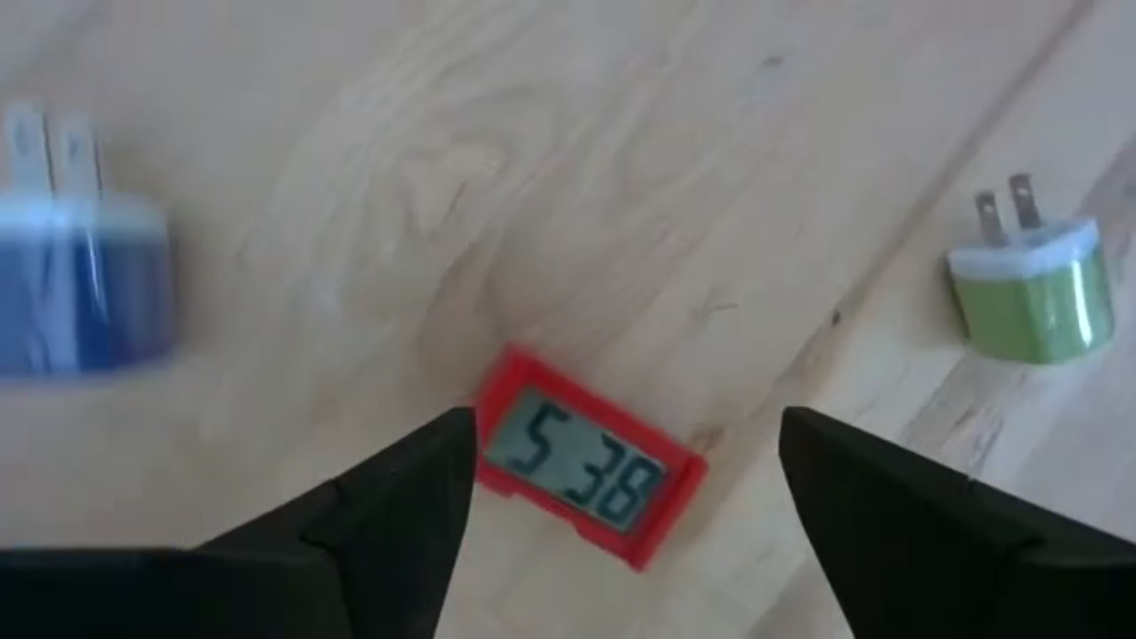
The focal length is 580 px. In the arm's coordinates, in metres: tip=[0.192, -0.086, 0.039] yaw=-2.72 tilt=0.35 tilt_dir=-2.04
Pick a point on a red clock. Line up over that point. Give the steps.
Red clock: pixel (590, 480)
Spot straight below the gripper: (572, 382)
Error right in the picture ~ 0.004 m
Error up in the picture ~ -0.025 m
Picture right, in the arm's axes = (cos(yaw), sin(yaw)) = (cos(-2.72), sin(-2.72)) = (-0.912, -0.409)
Picture up, in the arm's axes = (-sin(yaw), cos(yaw)) = (0.409, -0.912)
Move = error right * picture right + error up * picture up = 0.004 * (-0.912, -0.409) + (-0.025) * (0.409, -0.912) = (-0.014, 0.021) m
Target = tip + move = (0.192, -0.086) + (-0.014, 0.021) = (0.178, -0.065) m
Length of the move = sqrt((-0.014)**2 + 0.021**2) = 0.025 m
Lined up before moving (within 0.02 m)? 0.025 >= 0.02, so no
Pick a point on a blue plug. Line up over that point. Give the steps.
Blue plug: pixel (80, 283)
Spot straight below the gripper: (572, 382)
Error right in the picture ~ -0.098 m
Error up in the picture ~ 0.028 m
Picture right, in the arm's axes = (cos(yaw), sin(yaw)) = (cos(-2.72), sin(-2.72)) = (-0.912, -0.409)
Picture up, in the arm's axes = (-sin(yaw), cos(yaw)) = (0.409, -0.912)
Move = error right * picture right + error up * picture up = -0.098 * (-0.912, -0.409) + 0.028 * (0.409, -0.912) = (0.101, 0.015) m
Target = tip + move = (0.192, -0.086) + (0.101, 0.015) = (0.293, -0.071) m
Length of the move = sqrt(0.101**2 + 0.015**2) = 0.102 m
Lined up before moving (within 0.02 m)? 0.102 >= 0.02, so no
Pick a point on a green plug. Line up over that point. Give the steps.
Green plug: pixel (1033, 295)
Spot straight below the gripper: (572, 382)
Error right in the picture ~ 0.123 m
Error up in the picture ~ 0.022 m
Picture right, in the arm's axes = (cos(yaw), sin(yaw)) = (cos(-2.72), sin(-2.72)) = (-0.912, -0.409)
Picture up, in the arm's axes = (-sin(yaw), cos(yaw)) = (0.409, -0.912)
Move = error right * picture right + error up * picture up = 0.123 * (-0.912, -0.409) + 0.022 * (0.409, -0.912) = (-0.103, -0.070) m
Target = tip + move = (0.192, -0.086) + (-0.103, -0.070) = (0.089, -0.156) m
Length of the move = sqrt((-0.103)**2 + (-0.070)**2) = 0.125 m
Lined up before moving (within 0.02 m)? 0.125 >= 0.02, so no
